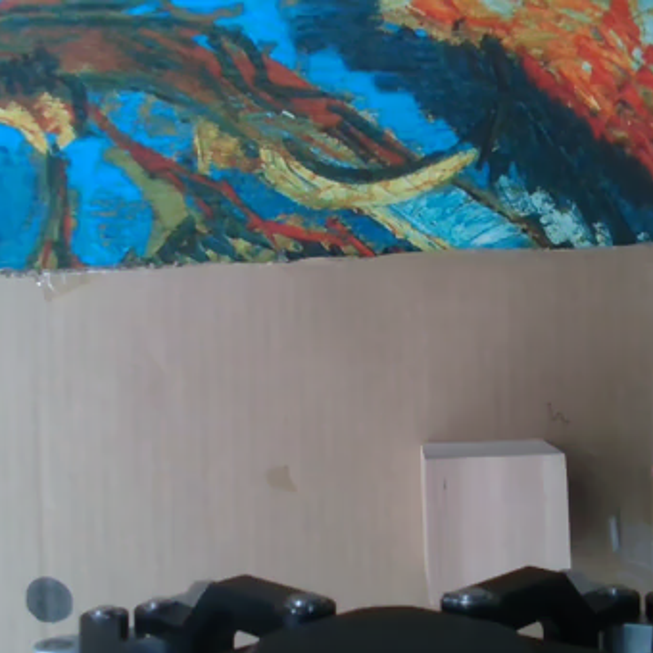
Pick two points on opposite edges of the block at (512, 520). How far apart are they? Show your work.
Real size: about 5.8 cm
Endpoints: (425, 524), (567, 518)
Apparent size = sqrt((567 - 425)^2 + (524 - 518)^2) = 142 px
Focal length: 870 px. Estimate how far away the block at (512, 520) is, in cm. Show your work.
Depth = focal length * real size / apparent size = 870 * 5.8 / 142 = 35.5 cm
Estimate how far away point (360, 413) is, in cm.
40.8
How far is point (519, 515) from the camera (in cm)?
35.2
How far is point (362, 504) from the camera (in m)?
0.407
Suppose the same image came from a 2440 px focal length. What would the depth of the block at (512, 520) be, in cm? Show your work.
Depth = focal length * real size / apparent size = 2440 * 5.8 / 142 = 99.7 cm
